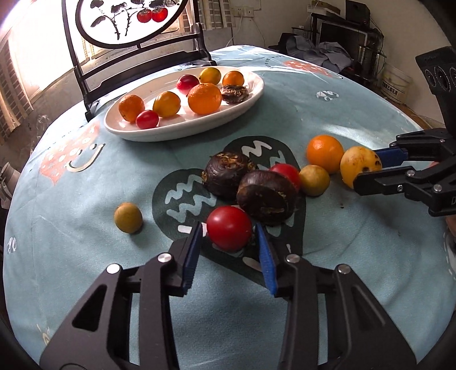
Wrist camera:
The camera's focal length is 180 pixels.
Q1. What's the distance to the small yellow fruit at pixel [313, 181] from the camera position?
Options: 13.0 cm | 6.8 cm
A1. 13.0 cm

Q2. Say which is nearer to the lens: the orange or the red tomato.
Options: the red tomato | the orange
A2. the red tomato

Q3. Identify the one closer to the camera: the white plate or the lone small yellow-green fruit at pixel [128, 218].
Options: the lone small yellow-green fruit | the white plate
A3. the lone small yellow-green fruit

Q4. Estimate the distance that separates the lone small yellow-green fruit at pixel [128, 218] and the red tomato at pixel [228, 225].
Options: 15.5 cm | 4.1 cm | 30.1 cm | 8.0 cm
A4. 8.0 cm

